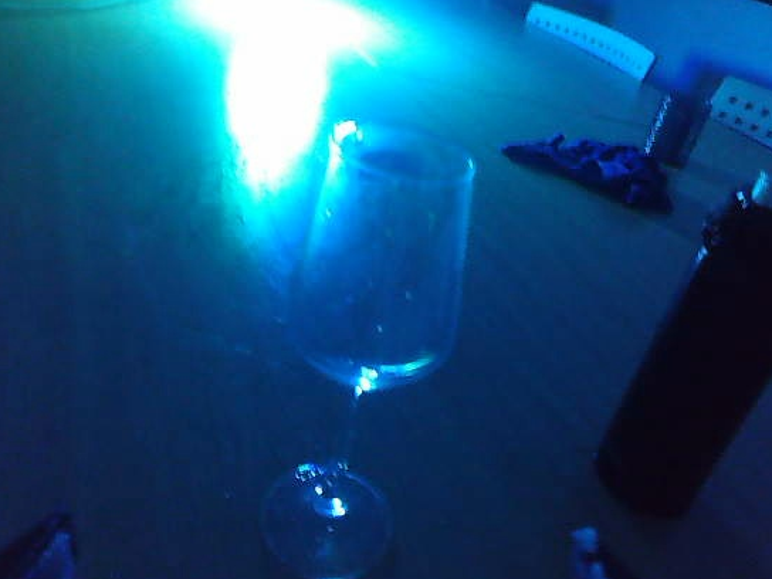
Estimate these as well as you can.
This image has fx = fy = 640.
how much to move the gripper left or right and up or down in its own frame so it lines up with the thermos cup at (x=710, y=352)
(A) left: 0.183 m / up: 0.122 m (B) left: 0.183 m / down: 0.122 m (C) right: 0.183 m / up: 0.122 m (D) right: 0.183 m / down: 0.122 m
(D)
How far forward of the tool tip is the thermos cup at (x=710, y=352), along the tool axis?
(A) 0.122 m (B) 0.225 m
(B)
